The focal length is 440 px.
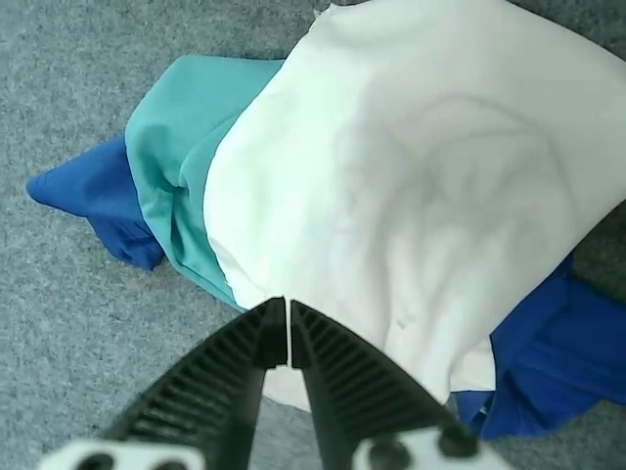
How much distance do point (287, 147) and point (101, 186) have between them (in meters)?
0.11

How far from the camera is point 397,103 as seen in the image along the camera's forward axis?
18.7 centimetres

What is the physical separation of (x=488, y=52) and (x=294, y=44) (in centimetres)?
12.3

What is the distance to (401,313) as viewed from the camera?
206 mm

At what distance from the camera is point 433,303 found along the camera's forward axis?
0.675 ft

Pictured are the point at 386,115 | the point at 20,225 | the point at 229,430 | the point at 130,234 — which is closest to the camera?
the point at 229,430

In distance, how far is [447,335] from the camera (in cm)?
20.8

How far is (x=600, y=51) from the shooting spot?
0.20 m

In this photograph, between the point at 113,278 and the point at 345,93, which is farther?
the point at 113,278

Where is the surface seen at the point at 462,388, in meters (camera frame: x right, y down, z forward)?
(0.078, 0.079, 0.230)

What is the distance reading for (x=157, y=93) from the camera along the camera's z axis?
0.23 metres

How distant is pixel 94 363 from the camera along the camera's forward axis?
30.9 centimetres

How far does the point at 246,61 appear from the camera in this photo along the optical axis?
242 millimetres

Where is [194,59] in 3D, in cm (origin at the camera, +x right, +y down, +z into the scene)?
(-6.5, -9.7, 24.5)

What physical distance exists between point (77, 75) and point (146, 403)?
281 mm

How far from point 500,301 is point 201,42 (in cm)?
23.1

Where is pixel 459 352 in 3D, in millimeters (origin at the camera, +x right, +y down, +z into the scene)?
(70, 55, 210)

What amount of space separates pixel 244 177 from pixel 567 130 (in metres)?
0.15

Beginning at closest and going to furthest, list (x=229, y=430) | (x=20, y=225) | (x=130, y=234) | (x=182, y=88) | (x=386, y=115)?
(x=229, y=430), (x=386, y=115), (x=182, y=88), (x=130, y=234), (x=20, y=225)

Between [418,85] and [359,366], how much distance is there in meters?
0.13

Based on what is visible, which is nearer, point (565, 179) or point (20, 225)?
point (565, 179)

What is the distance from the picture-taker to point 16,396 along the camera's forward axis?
323 millimetres

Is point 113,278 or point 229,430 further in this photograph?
point 113,278
